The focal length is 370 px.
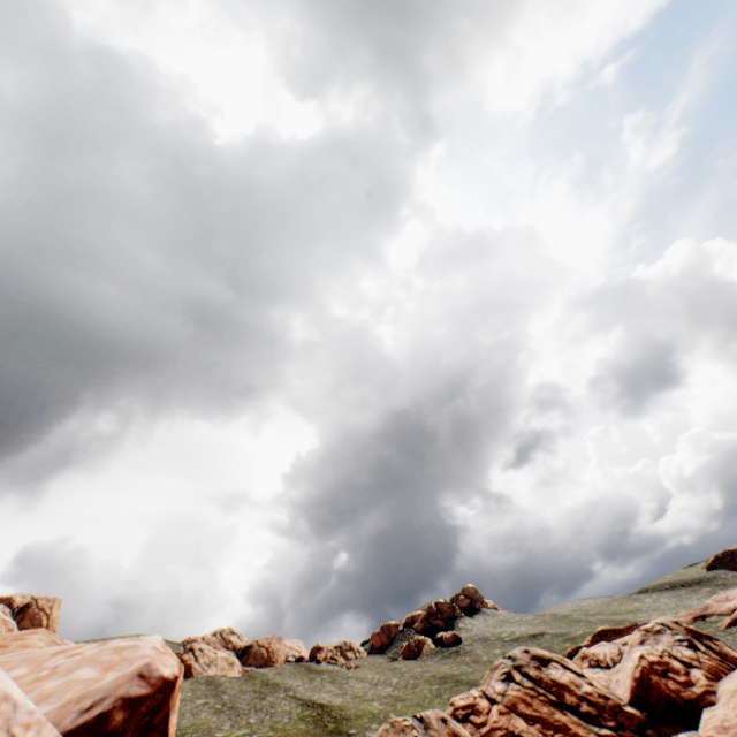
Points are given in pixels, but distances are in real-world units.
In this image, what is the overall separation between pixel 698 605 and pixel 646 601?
10.6 m

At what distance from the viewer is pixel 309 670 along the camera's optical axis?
221 feet

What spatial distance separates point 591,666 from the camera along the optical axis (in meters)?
44.4

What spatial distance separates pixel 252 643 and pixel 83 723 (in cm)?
8704

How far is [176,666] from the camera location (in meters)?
11.0

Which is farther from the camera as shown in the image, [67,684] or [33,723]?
[67,684]

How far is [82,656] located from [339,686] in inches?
2536

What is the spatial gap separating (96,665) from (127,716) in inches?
81.1

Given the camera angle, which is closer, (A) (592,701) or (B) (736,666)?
(A) (592,701)

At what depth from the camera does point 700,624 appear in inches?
2072

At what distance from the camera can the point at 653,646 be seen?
121ft

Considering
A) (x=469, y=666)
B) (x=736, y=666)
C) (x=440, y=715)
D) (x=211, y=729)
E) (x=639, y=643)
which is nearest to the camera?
(x=440, y=715)

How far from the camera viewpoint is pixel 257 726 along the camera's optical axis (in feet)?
155

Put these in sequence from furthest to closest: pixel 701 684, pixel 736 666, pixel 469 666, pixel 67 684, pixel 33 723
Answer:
pixel 469 666 → pixel 736 666 → pixel 701 684 → pixel 67 684 → pixel 33 723

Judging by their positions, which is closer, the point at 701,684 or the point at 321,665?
the point at 701,684

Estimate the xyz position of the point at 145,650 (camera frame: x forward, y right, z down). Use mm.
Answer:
(11031, -6670, 8429)

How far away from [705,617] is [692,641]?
28.4 m

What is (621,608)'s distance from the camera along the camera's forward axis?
73.0 meters

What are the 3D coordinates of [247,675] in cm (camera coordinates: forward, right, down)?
(6694, -2207, 5575)

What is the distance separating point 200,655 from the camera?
71125 mm

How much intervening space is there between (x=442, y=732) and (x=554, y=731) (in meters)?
10.6

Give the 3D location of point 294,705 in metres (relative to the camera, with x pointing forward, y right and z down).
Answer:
(52.09, -10.50, 47.62)

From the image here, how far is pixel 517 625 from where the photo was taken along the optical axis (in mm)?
76562
